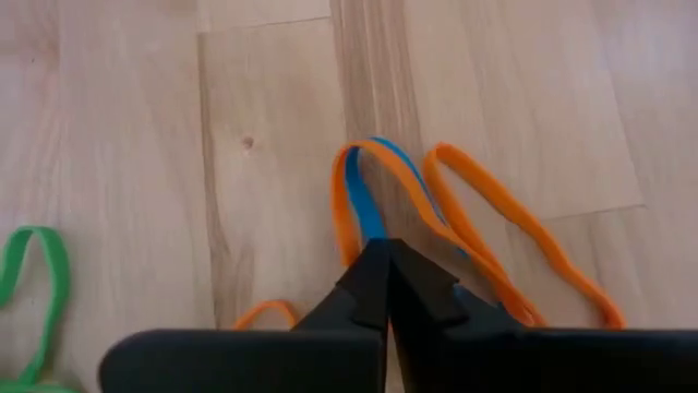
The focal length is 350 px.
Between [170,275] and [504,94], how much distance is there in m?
0.122

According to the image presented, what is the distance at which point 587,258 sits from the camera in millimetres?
110

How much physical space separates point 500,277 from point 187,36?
12.9 cm

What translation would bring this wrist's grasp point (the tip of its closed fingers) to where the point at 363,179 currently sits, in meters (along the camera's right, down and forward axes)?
(-0.006, -0.025, 0.003)

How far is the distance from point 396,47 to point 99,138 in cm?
10.3

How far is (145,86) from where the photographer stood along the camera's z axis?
117 mm

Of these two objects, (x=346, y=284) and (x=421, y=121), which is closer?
(x=346, y=284)

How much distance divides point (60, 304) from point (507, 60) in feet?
0.532

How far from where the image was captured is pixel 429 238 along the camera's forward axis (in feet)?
0.362

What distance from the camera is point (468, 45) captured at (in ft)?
0.397

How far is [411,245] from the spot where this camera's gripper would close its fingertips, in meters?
0.010

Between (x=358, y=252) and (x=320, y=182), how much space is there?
2.5cm

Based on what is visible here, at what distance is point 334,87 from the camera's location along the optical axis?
11.8 cm

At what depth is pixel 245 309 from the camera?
0.106m

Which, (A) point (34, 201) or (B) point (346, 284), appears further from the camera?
(A) point (34, 201)

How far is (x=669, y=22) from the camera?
124 millimetres

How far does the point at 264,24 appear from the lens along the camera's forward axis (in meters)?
0.121

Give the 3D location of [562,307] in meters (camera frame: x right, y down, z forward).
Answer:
(0.064, 0.033, 0.107)

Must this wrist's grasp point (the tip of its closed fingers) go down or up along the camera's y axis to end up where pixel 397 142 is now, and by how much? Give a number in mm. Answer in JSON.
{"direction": "up", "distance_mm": 38}

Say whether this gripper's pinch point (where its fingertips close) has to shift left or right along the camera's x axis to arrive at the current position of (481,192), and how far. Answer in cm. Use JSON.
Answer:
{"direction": "right", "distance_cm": 3.1}

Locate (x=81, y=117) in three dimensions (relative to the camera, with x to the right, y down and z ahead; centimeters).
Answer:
(-8.9, -2.7, 11.5)

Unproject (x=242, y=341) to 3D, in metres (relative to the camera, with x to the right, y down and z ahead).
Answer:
(-0.011, 0.014, 0.035)

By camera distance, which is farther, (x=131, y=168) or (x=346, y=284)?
(x=131, y=168)

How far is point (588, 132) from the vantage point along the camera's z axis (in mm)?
117

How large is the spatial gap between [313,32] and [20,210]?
0.110 m
